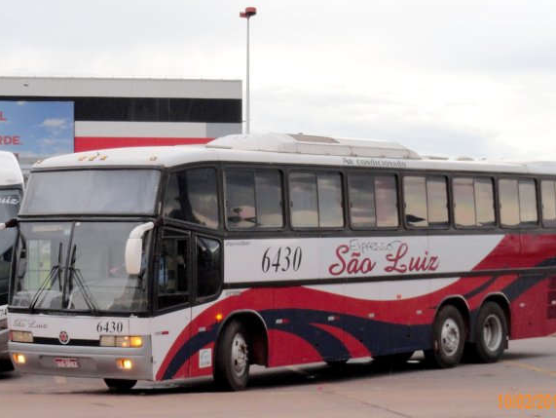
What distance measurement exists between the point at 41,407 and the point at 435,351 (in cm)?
821

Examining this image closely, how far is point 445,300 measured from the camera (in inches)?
831

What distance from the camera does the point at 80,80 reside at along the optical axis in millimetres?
70594

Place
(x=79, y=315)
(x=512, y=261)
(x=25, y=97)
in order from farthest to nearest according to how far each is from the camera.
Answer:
(x=25, y=97)
(x=512, y=261)
(x=79, y=315)

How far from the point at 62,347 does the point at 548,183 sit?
11.0 m

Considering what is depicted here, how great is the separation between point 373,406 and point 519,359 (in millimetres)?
8637

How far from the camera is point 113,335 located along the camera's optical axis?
51.1 ft

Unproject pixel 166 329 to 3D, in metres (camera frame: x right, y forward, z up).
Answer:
(-1.37, 15.77, -1.48)

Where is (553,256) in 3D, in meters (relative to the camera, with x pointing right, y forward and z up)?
(5.02, 23.47, -0.87)

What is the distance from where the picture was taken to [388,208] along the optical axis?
19938 millimetres

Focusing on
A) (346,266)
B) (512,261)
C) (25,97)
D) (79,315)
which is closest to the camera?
(79,315)

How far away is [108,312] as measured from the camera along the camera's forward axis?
615 inches

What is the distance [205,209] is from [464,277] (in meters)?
6.35

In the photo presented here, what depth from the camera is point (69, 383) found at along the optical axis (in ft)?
62.4

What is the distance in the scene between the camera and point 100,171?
16.5 meters

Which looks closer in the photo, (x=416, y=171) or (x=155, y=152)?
(x=155, y=152)

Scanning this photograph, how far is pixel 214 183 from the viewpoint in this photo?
1685 centimetres

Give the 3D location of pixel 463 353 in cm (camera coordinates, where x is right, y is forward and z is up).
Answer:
(320, 2211, -248)

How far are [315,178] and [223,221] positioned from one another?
7.45 ft

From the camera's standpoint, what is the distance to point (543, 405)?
14818 millimetres

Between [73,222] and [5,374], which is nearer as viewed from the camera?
[73,222]

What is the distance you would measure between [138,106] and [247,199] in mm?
53696

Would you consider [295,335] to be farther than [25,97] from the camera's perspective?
No
